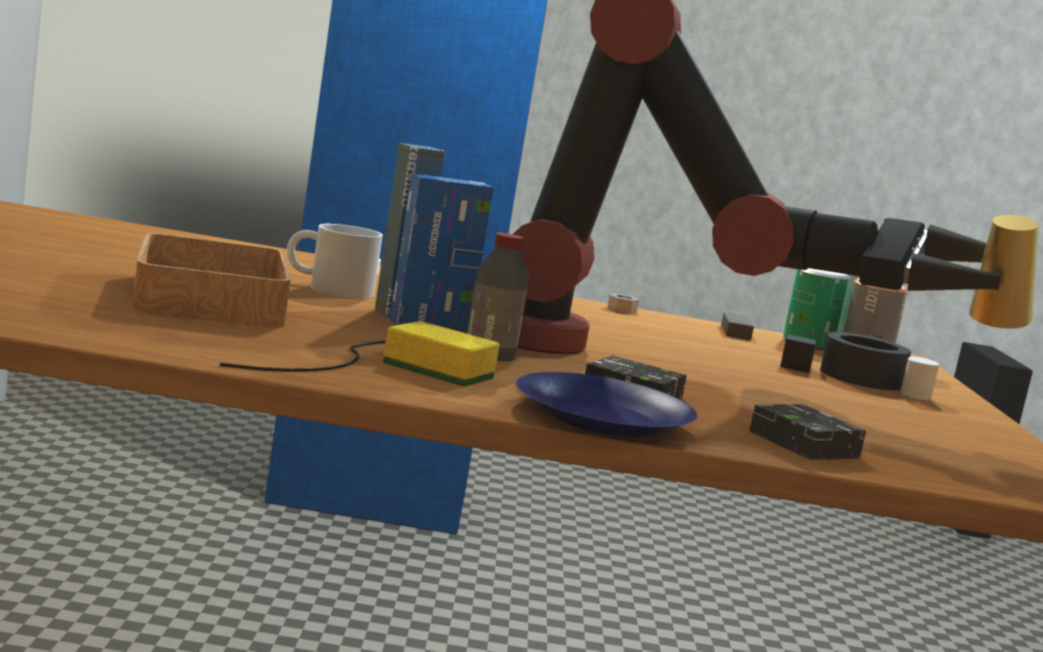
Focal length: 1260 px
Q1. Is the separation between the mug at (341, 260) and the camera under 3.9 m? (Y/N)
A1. Y

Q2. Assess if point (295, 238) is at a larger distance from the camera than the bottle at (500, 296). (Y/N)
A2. Y

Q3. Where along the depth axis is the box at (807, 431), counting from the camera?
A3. Approximately 1.20 m.

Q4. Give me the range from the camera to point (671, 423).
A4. 1.20 m.

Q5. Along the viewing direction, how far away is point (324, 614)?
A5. It's roughly 2.50 m from the lens.

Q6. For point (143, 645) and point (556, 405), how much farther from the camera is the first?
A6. My estimate is 1.03 m.

